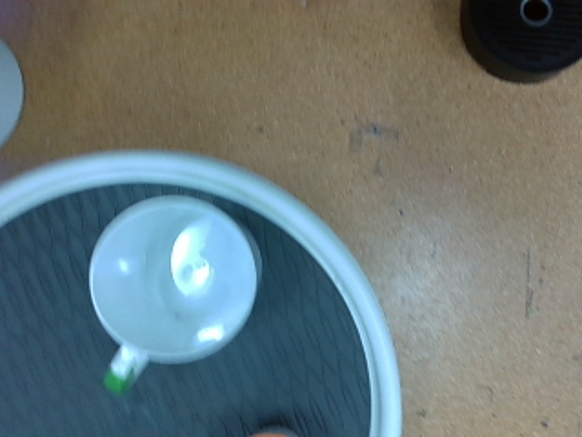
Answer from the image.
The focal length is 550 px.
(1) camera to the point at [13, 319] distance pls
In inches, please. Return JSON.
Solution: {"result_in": 12.7}
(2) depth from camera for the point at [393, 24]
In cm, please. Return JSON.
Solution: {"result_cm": 51.5}
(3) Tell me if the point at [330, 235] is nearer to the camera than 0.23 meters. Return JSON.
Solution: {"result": false}
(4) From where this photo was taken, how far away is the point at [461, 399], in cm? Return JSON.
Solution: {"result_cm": 49.4}
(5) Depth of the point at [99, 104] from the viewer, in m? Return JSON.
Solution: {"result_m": 0.506}
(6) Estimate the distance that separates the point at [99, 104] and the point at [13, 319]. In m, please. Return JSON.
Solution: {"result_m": 0.243}
